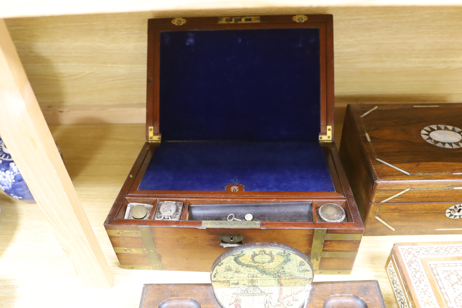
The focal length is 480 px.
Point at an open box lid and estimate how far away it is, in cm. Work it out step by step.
Position in the image: (240, 78)
Edges: (147, 80), (333, 77)
Span in pixels = √((333 - 147)² + (80 - 77)²) = 186 px
True span ≈ 39.5 cm
Depth = focal length × true span / span in pixels = 480 × 39.5 / 186 = 101.9 cm
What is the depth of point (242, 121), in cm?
102.9
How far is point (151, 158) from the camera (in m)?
0.98
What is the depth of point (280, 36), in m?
1.00
